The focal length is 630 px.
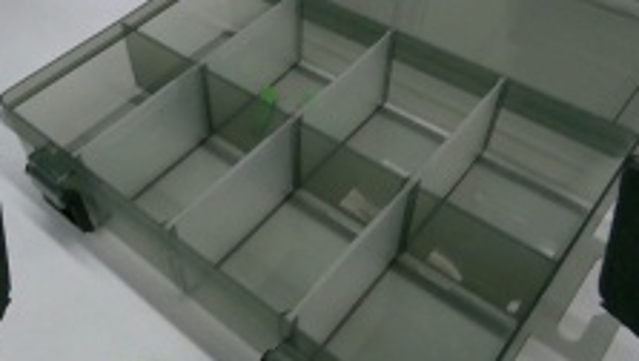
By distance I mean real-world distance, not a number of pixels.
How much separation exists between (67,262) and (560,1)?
27.2 centimetres

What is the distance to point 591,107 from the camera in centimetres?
28.1

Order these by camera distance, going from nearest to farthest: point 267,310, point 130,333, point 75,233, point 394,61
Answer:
point 267,310 < point 130,333 < point 75,233 < point 394,61

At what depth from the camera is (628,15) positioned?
32.2 cm

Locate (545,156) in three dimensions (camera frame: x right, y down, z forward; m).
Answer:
(0.087, -0.010, 0.254)

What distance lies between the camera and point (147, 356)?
206 mm

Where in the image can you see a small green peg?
(270,98)

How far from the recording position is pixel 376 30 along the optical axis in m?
0.26

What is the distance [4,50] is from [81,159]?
14.7 centimetres

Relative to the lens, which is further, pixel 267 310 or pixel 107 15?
pixel 107 15

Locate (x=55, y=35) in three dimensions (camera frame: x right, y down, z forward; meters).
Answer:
(-0.142, -0.078, 0.318)

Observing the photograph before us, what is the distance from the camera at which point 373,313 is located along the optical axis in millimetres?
219

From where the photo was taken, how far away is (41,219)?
0.24 m

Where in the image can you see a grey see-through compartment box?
[328, 181]

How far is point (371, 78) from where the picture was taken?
0.26 meters

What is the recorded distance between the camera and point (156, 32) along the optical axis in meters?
0.28

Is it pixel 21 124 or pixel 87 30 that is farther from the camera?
pixel 87 30

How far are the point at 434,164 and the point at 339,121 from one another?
5.4 cm

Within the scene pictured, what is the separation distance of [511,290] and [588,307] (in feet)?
0.08
